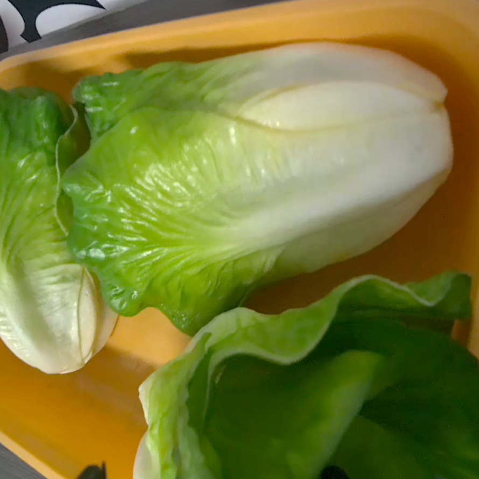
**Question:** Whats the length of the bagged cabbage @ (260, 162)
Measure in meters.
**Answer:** 0.166 meters

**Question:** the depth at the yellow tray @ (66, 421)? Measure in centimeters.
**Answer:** 26.4 centimeters

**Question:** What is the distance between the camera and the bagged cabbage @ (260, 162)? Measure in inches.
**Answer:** 5.5 inches

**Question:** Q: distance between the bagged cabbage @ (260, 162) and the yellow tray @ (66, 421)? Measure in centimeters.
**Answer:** 22.6 centimeters

